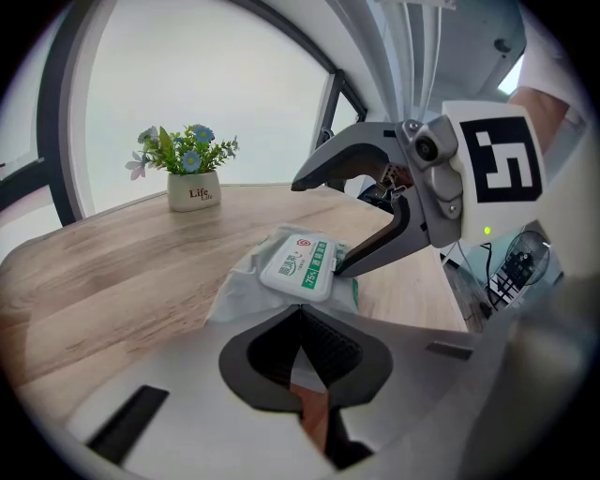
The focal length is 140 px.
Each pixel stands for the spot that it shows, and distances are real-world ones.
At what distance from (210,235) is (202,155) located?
16.0cm

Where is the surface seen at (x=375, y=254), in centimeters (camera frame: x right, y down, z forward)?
(6.7, 1.5, 11.4)

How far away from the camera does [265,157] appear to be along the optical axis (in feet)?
3.002

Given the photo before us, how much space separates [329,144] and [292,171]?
1.195 m

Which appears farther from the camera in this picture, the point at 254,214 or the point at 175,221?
the point at 254,214

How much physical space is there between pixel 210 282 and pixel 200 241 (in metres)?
0.086

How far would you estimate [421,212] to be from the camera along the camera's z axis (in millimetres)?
91

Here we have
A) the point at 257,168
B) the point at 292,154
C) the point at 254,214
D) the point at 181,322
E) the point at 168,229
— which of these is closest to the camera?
the point at 181,322

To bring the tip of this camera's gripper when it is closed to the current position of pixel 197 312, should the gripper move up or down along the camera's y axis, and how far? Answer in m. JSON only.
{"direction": "down", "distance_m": 0.020}

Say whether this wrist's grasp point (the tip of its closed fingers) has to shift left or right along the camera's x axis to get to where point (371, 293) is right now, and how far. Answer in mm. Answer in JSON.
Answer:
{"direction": "right", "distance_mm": 96}

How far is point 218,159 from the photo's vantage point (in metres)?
0.283

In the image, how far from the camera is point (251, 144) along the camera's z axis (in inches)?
30.59

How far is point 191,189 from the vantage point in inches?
9.45

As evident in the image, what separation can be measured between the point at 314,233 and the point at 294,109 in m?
1.156

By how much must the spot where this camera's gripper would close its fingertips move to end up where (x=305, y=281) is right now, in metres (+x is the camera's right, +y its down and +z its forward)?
(-0.002, -0.016, 0.007)

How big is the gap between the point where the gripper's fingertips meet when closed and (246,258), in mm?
73

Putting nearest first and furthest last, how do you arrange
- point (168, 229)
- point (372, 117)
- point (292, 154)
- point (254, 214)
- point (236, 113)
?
point (168, 229), point (254, 214), point (236, 113), point (292, 154), point (372, 117)

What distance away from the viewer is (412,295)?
19.0cm

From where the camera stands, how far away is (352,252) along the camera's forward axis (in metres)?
0.128

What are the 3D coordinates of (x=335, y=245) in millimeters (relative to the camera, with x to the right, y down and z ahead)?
(47, 10, 177)

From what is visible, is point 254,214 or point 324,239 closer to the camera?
point 324,239

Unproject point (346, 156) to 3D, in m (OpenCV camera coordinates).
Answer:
(0.042, -0.071, 0.110)

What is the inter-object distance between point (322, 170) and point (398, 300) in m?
0.212

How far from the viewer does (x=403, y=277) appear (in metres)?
0.228

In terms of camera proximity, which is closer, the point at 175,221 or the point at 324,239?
the point at 324,239

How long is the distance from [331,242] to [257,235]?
0.431 feet

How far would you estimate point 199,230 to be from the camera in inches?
8.58
